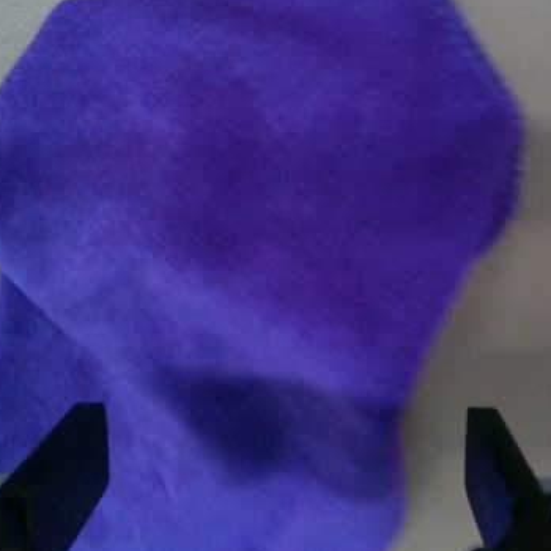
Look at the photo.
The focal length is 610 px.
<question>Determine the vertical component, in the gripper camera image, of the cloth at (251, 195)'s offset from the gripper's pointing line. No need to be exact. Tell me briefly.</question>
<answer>Nudge it 6cm up.</answer>
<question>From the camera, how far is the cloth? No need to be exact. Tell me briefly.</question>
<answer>16cm from the camera.</answer>
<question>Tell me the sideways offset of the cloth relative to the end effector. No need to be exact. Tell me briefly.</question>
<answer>About 1cm left, I think.</answer>
